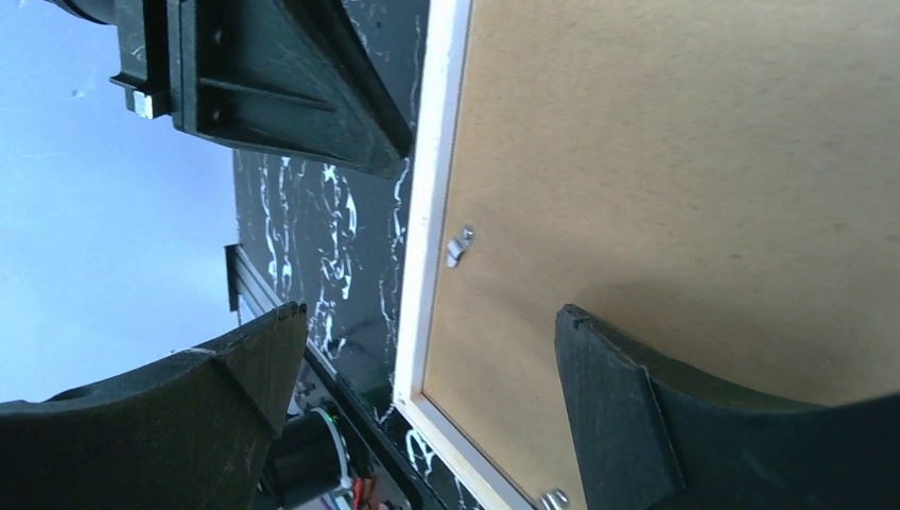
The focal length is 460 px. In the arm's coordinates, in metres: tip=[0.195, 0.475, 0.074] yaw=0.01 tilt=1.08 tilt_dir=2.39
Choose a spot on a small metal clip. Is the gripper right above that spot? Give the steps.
Small metal clip: at (457, 244)
Spot straight below the gripper: (520, 291)
Offset right in the image ~ -0.035 m
Offset up in the image ~ 0.013 m
Image right, in the arm's axes = (cos(yaw), sin(yaw)) = (cos(0.01), sin(0.01)) = (1.000, 0.010)
Image up, in the arm's axes = (-sin(yaw), cos(yaw)) = (-0.010, 1.000)
Move = offset right * image right + offset up * image up = -0.035 * (1.000, 0.010) + 0.013 * (-0.010, 1.000) = (-0.035, 0.013) m
Target = tip + move = (0.195, 0.475) + (-0.035, 0.013) = (0.160, 0.488) m
Distance to move = sqrt((-0.035)**2 + 0.013**2) = 0.037 m
Lined up (within 0.02 m)? 0.037 >= 0.02, so no
